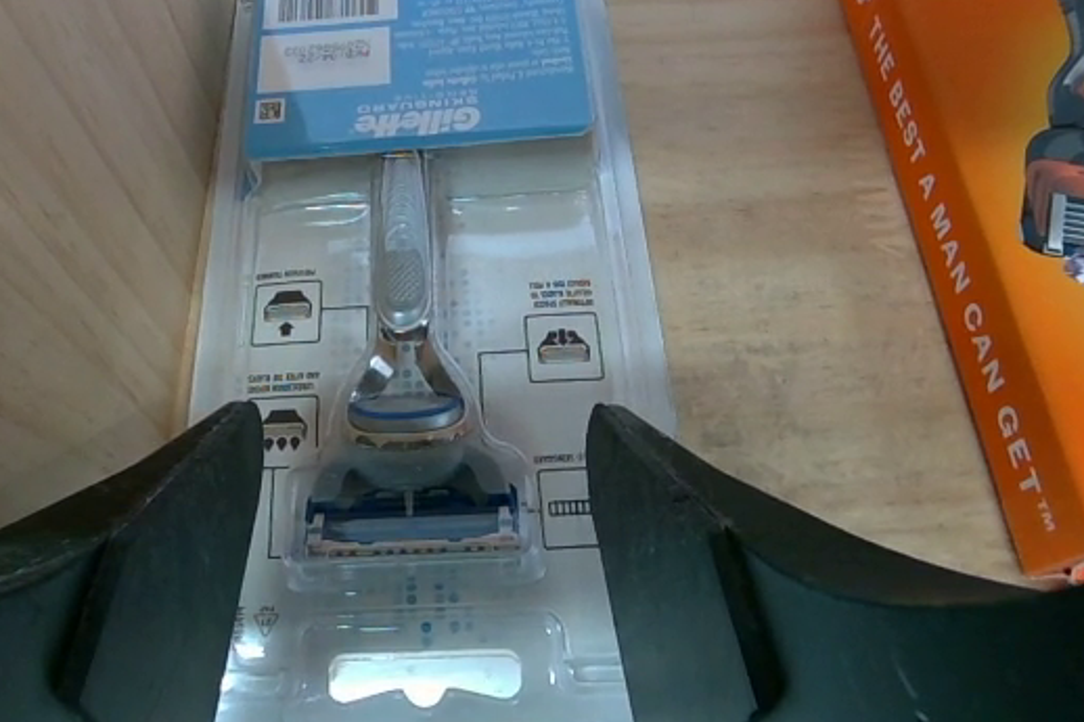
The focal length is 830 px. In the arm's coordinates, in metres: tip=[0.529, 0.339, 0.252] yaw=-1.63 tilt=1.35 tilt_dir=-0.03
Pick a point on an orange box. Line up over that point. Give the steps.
Orange box: pixel (995, 183)
Going straight down, the gripper lands at: (420, 440)
Gap right in the picture ≈ 0.120 m
Gap up in the picture ≈ 0.048 m
Picture right, in the arm's axes = (cos(yaw), sin(yaw)) = (cos(-1.63), sin(-1.63)) = (-0.059, -0.998)
Picture up, in the arm's axes = (-sin(yaw), cos(yaw)) = (0.998, -0.059)
Move = gap right × picture right + gap up × picture up = 0.120 × (-0.059, -0.998) + 0.048 × (0.998, -0.059) = (0.041, -0.123) m
New position = tip + move = (0.529, 0.339) + (0.041, -0.123) = (0.570, 0.216) m
Distance to move = √(0.041² + (-0.123)²) = 0.130 m
Lined up before the move (within 0.02 m)? 0.130 ≥ 0.02, so no
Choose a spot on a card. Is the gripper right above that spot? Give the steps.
Card: pixel (430, 287)
Going straight down, the gripper lands at: (420, 440)
Gap right in the picture ≈ 0.002 m
Gap up in the picture ≈ 0.035 m
Picture right, in the arm's axes = (cos(yaw), sin(yaw)) = (cos(-1.63), sin(-1.63)) = (-0.059, -0.998)
Picture up, in the arm's axes = (-sin(yaw), cos(yaw)) = (0.998, -0.059)
Move = gap right × picture right + gap up × picture up = 0.002 × (-0.059, -0.998) + 0.035 × (0.998, -0.059) = (0.035, -0.004) m
New position = tip + move = (0.529, 0.339) + (0.035, -0.004) = (0.564, 0.335) m
Distance to move = √(0.035² + (-0.004)²) = 0.035 m
Lined up (within 0.02 m)? 0.035 ≥ 0.02, so no
